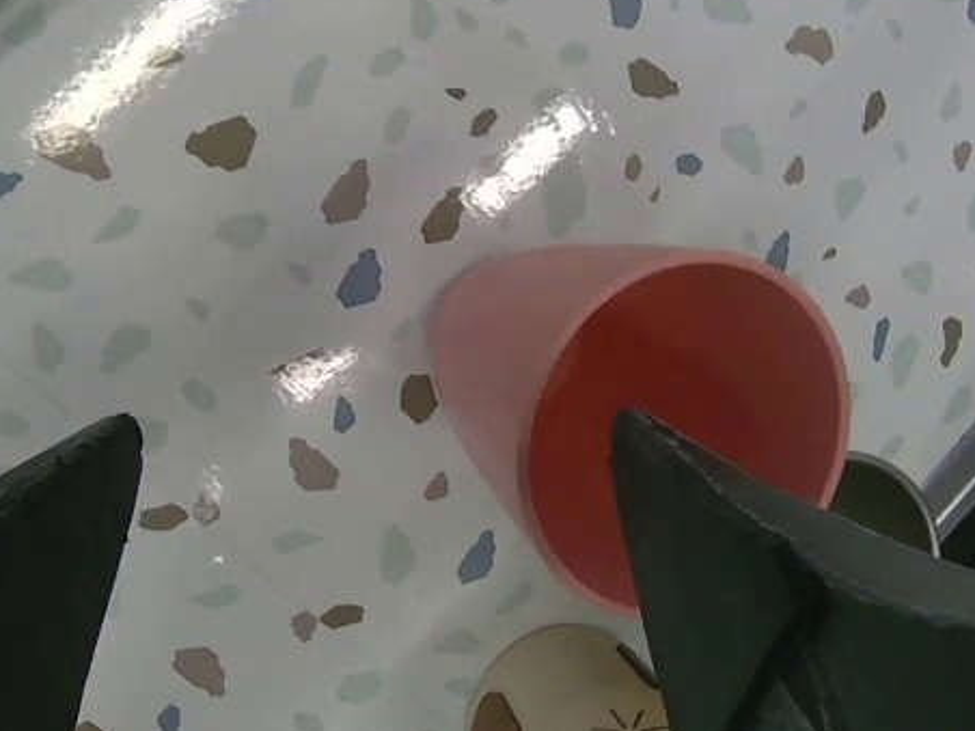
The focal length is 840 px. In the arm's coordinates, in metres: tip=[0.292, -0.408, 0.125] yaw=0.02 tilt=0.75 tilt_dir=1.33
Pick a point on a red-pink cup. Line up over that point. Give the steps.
Red-pink cup: pixel (561, 337)
Where the gripper would land: (303, 322)
Error right in the picture ~ 0.036 m
Error up in the picture ~ 0.013 m
Picture right, in the arm's axes = (cos(yaw), sin(yaw)) = (cos(0.02), sin(0.02)) = (1.000, 0.020)
Picture up, in the arm's axes = (-sin(yaw), cos(yaw)) = (-0.020, 1.000)
Move = error right * picture right + error up * picture up = 0.036 * (1.000, 0.020) + 0.013 * (-0.020, 1.000) = (0.036, 0.014) m
Target = tip + move = (0.292, -0.408) + (0.036, 0.014) = (0.328, -0.394) m
Length of the move = sqrt(0.036**2 + 0.014**2) = 0.039 m
Lined up to begin with (within 0.02 m)? 0.039 >= 0.02, so no
